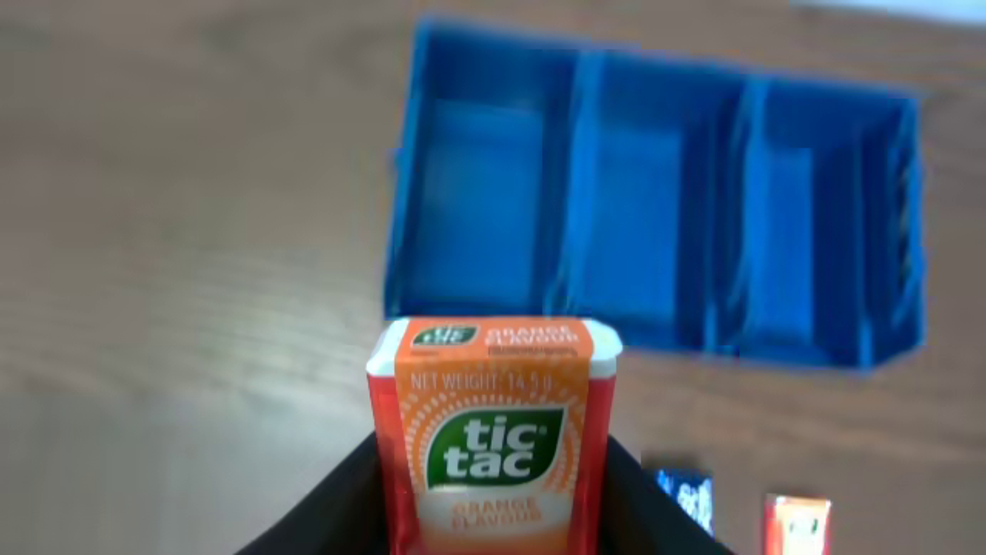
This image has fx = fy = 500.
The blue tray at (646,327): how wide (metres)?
0.169 m

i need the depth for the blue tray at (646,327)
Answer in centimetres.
32.8 cm

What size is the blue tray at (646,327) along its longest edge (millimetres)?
294 mm

